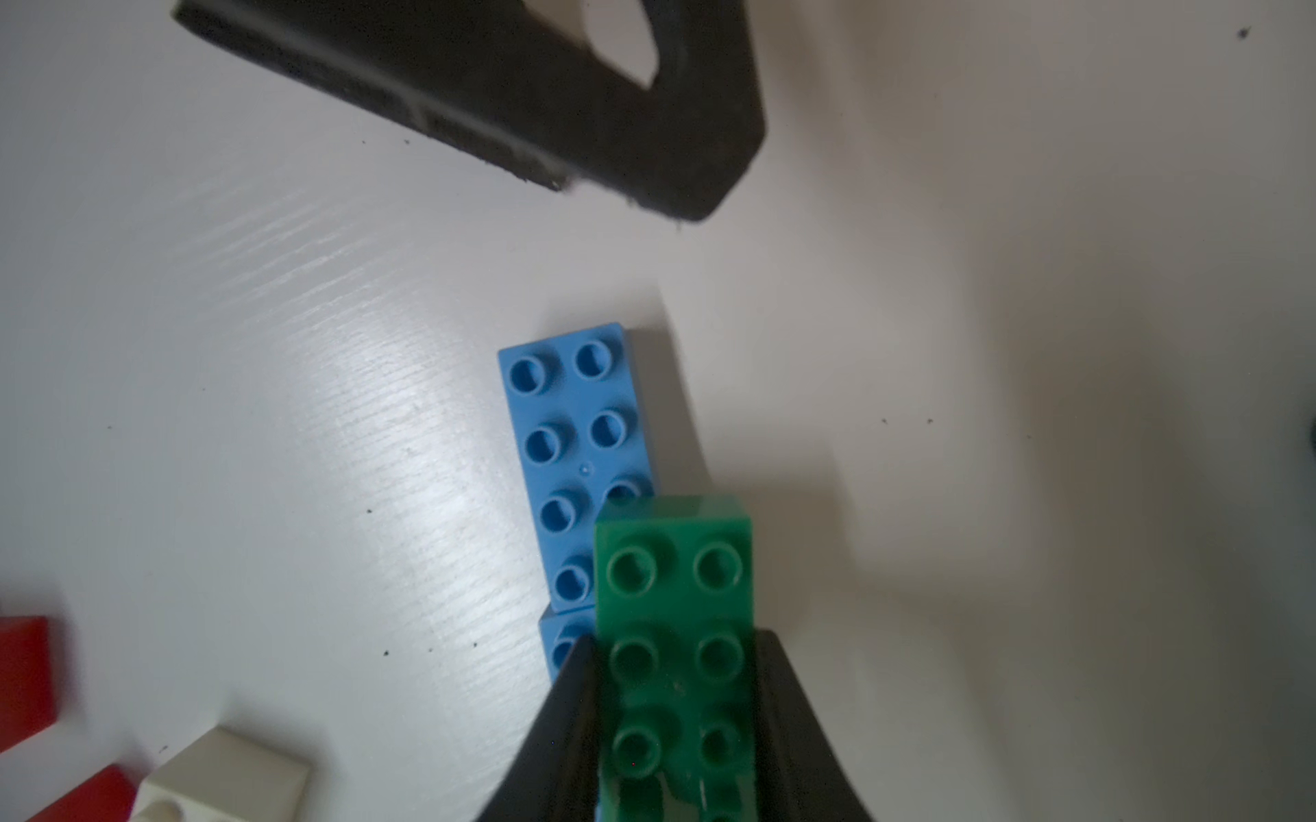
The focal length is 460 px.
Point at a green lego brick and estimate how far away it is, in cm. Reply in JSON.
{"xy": [674, 546], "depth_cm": 8.3}
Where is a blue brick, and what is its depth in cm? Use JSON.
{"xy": [569, 383], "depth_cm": 11.0}
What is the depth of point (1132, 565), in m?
0.134
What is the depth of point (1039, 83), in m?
0.127
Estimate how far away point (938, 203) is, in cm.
12.8
